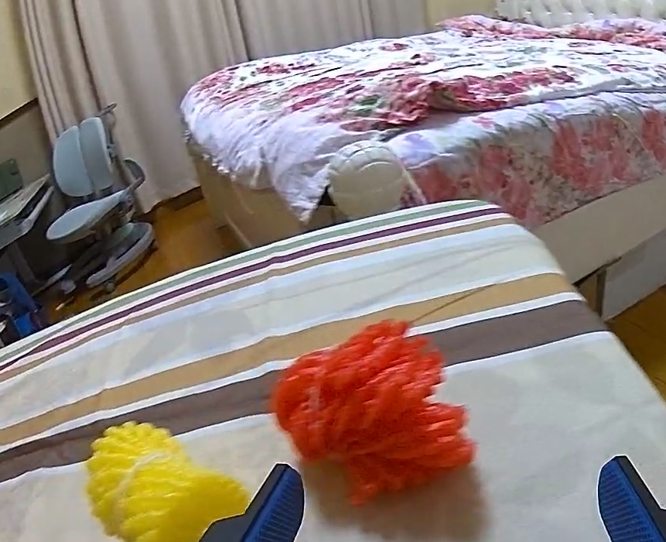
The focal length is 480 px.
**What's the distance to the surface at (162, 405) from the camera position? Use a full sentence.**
The estimated depth of the surface at (162, 405) from the camera is 254 mm.

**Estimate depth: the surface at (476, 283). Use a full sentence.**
The surface at (476, 283) has a depth from the camera of 274 mm.

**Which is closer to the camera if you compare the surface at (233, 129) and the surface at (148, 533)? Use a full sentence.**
The surface at (233, 129) and the surface at (148, 533) differ in depth, and the closer of them is the surface at (148, 533).

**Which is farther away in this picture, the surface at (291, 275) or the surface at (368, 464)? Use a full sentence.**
Between the surface at (291, 275) and the surface at (368, 464), the object deeper in the scene is the surface at (291, 275).

